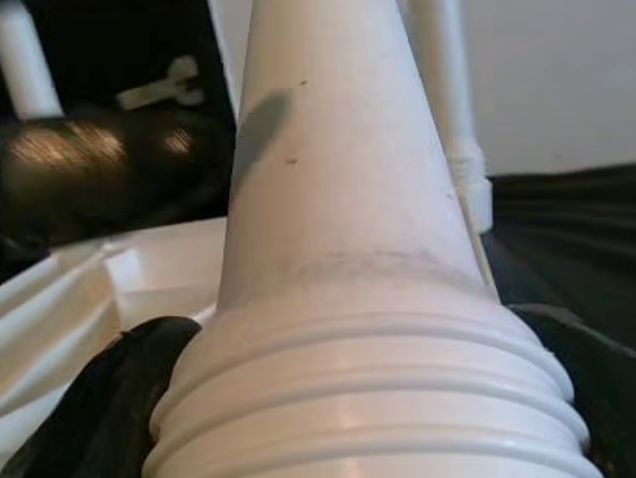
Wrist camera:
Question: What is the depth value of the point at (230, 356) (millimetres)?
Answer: The point at (230, 356) sits about 63 millimetres away.

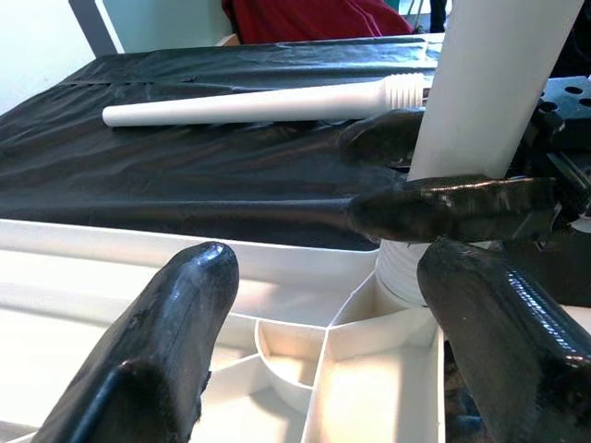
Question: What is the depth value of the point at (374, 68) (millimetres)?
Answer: The point at (374, 68) sits about 577 millimetres away.

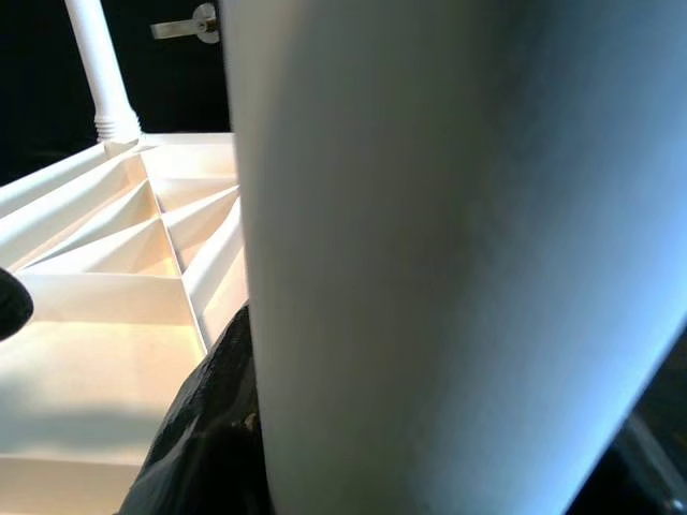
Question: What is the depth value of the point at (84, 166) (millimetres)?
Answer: The point at (84, 166) sits about 447 millimetres away.

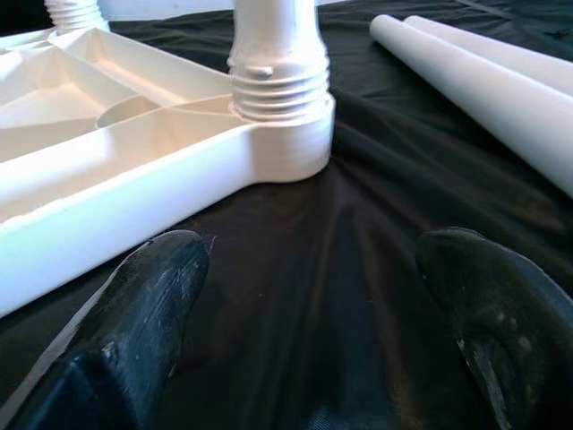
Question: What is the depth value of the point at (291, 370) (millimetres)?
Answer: The point at (291, 370) sits about 112 millimetres away.

